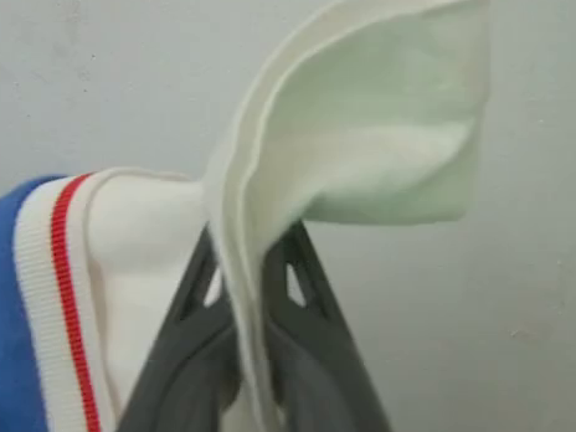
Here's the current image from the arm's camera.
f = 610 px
Order the point at column 529, row 129 and the point at column 554, row 350 by distance to the camera: which is closest?
The point at column 529, row 129

Need the closer of the point at column 524, row 76 and the point at column 387, row 302 to the camera.
The point at column 524, row 76

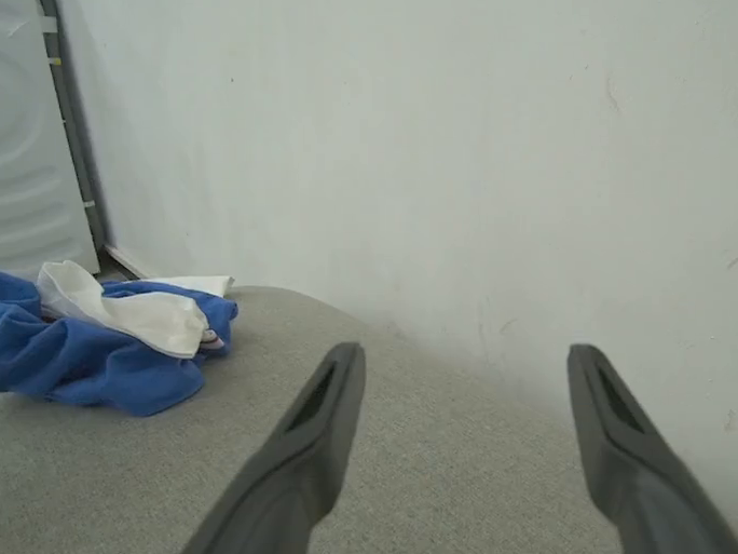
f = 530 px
Order the point at column 38, row 116 and the point at column 578, row 100 by distance to the camera: which is closest?
The point at column 578, row 100

Need the closer of the point at column 602, row 394 and the point at column 14, row 396 to the camera.
The point at column 602, row 394

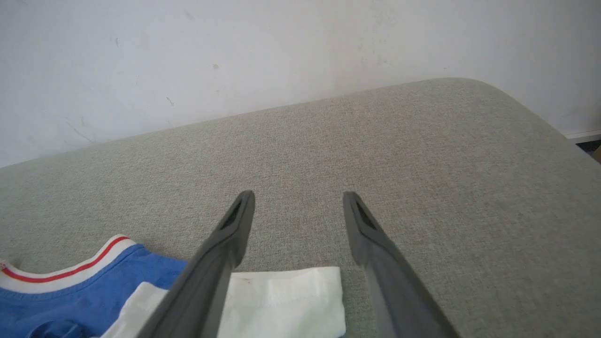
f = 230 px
Order the point at column 274, row 62 and the point at column 501, row 194 by distance to the camera: which is closest?
The point at column 501, row 194

Need the closer of the point at column 47, row 189 and the point at column 530, row 206 to the camera.
The point at column 530, row 206

